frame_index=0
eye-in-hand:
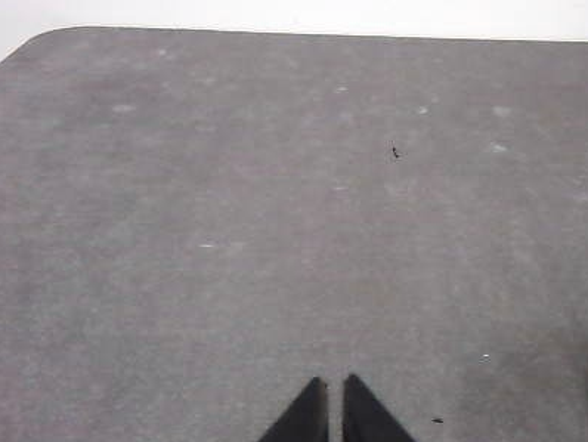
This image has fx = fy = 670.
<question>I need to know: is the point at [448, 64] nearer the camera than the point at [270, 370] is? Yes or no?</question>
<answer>No.</answer>
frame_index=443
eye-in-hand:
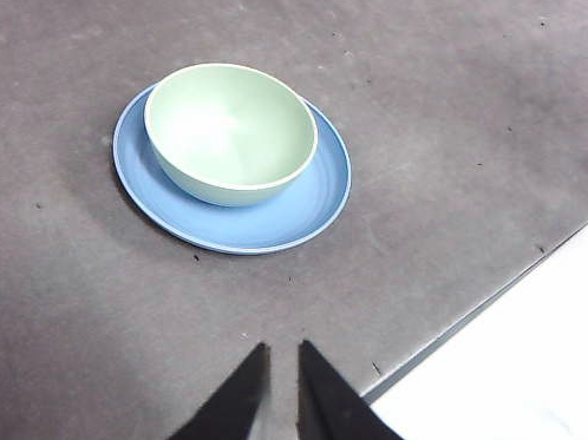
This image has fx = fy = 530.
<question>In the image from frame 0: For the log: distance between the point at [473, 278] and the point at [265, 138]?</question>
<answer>Best guess: 20.8 cm.</answer>
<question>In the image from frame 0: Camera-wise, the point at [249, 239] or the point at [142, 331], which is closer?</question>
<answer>It's the point at [142, 331].</answer>
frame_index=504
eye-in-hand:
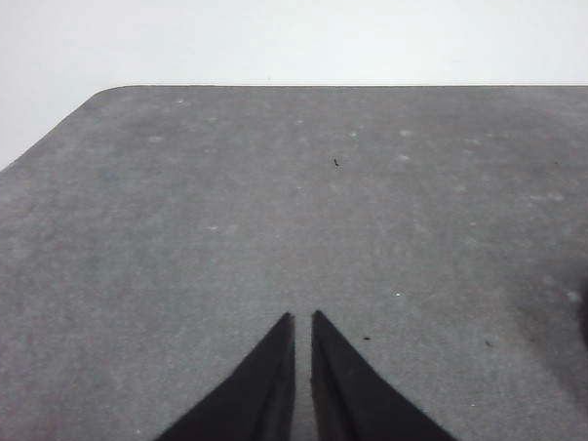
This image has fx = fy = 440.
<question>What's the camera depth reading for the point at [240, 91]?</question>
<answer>Close to 68.9 cm.</answer>
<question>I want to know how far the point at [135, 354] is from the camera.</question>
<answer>26.2 cm, roughly.</answer>
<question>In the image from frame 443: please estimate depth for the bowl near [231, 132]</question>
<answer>Looks like 49.0 cm.</answer>
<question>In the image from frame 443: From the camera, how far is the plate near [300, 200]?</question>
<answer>46.4 cm.</answer>
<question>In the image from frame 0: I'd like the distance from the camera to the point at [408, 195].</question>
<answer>Roughly 42.5 cm from the viewpoint.</answer>
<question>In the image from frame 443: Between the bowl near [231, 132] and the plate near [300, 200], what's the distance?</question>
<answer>I get 9.3 cm.</answer>
